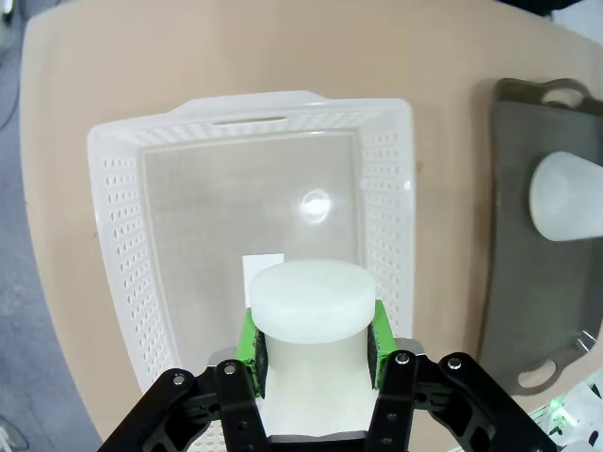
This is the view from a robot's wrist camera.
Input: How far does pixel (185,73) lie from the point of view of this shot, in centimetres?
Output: 25.3
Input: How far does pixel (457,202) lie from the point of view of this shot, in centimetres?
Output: 31.5
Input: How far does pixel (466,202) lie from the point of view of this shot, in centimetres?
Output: 31.8
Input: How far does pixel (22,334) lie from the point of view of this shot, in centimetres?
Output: 102.2
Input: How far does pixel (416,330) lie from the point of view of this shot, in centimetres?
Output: 33.7
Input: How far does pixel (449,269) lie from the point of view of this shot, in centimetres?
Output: 32.9
